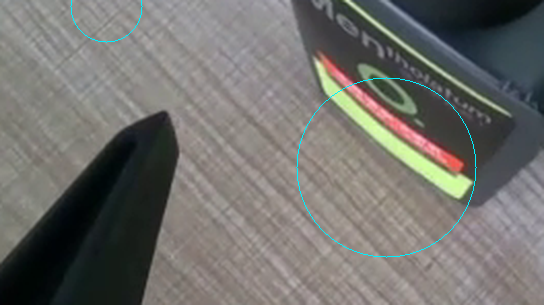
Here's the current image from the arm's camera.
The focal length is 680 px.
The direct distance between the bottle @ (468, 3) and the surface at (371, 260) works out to 0.114 m.
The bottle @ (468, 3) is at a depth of 0.098 m.
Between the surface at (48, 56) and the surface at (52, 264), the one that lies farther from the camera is the surface at (48, 56).
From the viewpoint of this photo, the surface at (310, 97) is 0.211 m away.
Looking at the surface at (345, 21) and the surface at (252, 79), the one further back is the surface at (252, 79).
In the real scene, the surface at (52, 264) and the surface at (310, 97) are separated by 0.129 m, point to point.
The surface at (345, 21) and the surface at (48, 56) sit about 0.129 m from each other.
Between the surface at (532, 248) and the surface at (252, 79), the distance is 0.101 m.
